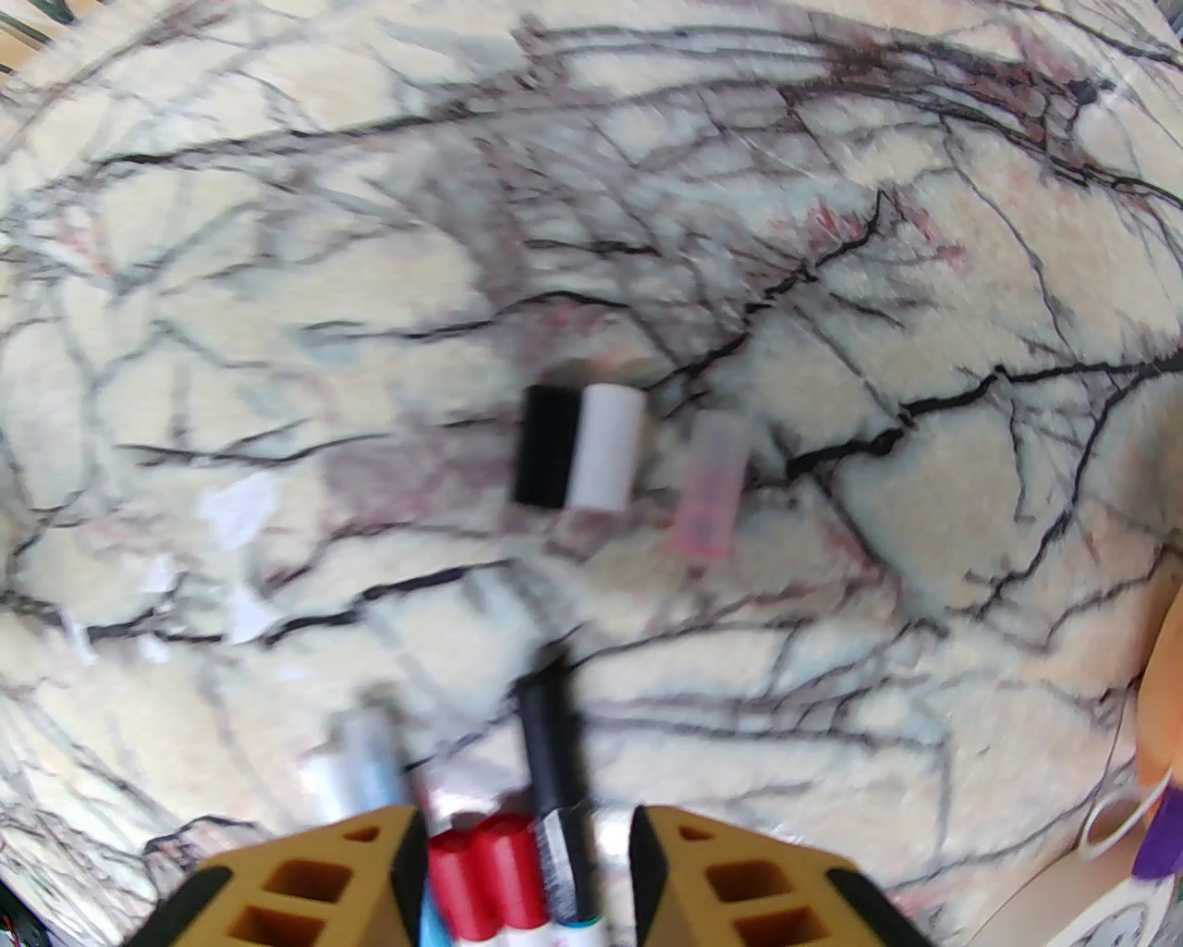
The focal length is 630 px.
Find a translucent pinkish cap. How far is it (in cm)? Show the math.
Location: (711, 498)
Edge pixels: (695, 563), (728, 410)
Size in the image = sqrt((728 - 695)^2 + (563 - 410)^2) = 157 px
Actual size: about 4.1 cm
Distance = focal length * actual size / size in the image = 630 * 4.1 / 157 = 16.5 cm
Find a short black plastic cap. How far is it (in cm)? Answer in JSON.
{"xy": [545, 447], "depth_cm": 15.7}
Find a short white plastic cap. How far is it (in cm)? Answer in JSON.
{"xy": [605, 448], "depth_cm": 15.3}
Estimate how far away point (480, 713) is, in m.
0.17
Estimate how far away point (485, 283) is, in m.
0.17
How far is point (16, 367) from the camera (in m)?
0.23
